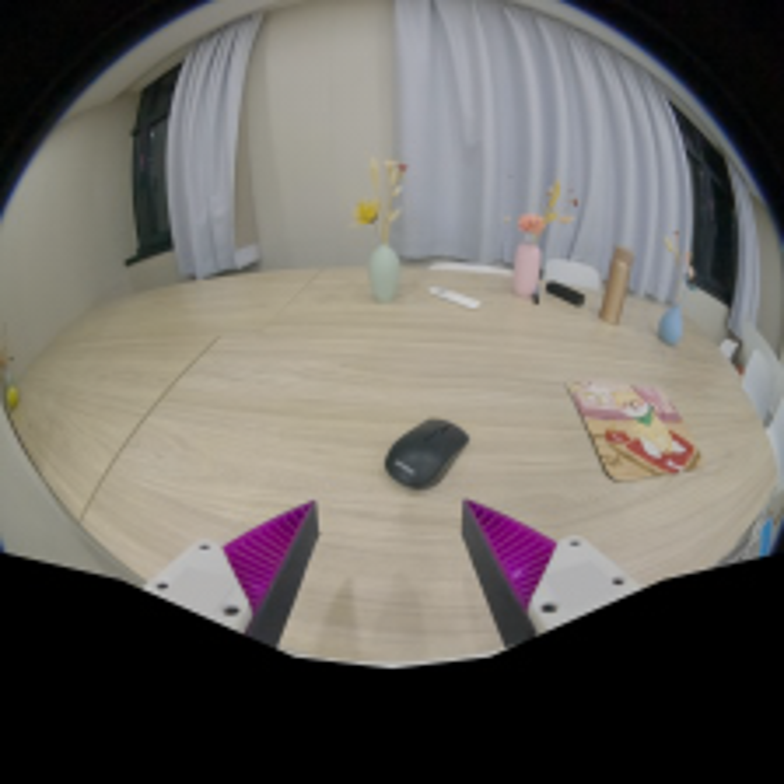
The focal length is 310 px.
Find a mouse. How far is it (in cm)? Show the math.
Pixel: (425, 453)
Endpoints: (409, 435), (443, 470)
Size in pixels = √((443 - 409)² + (470 - 435)²) = 49 px
Actual size ≈ 5.2 cm
Depth = focal length × actual size / size in pixels = 310 × 5.2 / 49 = 32.9 cm
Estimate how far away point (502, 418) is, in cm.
39.1
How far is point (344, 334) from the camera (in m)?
0.576
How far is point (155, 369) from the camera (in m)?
0.495
